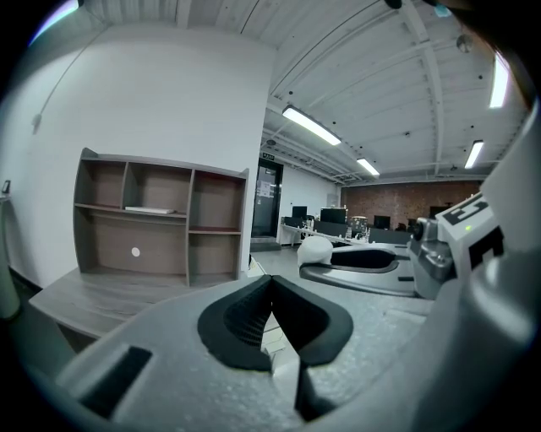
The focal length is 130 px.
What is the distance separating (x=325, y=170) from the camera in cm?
424.6

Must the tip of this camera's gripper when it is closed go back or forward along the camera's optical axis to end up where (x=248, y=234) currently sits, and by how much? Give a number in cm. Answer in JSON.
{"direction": "forward", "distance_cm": 64.9}

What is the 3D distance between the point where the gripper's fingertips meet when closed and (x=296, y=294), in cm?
4.2

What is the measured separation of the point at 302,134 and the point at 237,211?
8.807 ft

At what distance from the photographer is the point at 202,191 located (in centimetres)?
61.5

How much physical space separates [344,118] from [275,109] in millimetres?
1274

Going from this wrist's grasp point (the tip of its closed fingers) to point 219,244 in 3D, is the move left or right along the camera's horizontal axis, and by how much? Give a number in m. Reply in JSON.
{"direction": "left", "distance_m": 0.299}

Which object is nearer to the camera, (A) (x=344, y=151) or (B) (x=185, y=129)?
(B) (x=185, y=129)

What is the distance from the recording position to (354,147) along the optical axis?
2619mm

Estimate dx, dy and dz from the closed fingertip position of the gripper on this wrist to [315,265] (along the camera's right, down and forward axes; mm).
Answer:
(34, -5, 1)

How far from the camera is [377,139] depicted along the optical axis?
6.699 ft

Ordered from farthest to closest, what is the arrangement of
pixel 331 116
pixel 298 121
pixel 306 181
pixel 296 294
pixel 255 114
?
pixel 306 181 > pixel 331 116 > pixel 298 121 > pixel 255 114 > pixel 296 294

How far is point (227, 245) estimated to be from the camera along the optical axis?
69.9 centimetres

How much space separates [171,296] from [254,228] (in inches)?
133.95

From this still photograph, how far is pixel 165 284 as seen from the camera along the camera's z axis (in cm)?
44.9

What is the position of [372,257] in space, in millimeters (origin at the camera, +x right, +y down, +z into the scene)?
(112, 48, 115)

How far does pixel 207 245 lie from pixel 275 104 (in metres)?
2.080

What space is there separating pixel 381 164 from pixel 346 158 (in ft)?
3.969

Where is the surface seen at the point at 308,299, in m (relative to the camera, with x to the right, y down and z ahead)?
(0.020, 0.047, 0.060)

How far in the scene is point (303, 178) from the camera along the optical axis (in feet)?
14.001

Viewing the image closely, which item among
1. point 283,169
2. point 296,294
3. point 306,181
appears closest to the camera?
point 296,294

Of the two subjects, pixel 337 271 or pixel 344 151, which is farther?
pixel 344 151

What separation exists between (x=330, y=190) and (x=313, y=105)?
3992 millimetres

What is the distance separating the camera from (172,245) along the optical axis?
21.82 inches

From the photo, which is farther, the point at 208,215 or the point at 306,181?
the point at 306,181

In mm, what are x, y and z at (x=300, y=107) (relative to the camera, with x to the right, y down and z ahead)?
(491, -1796, 1732)

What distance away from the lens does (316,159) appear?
3.352 m
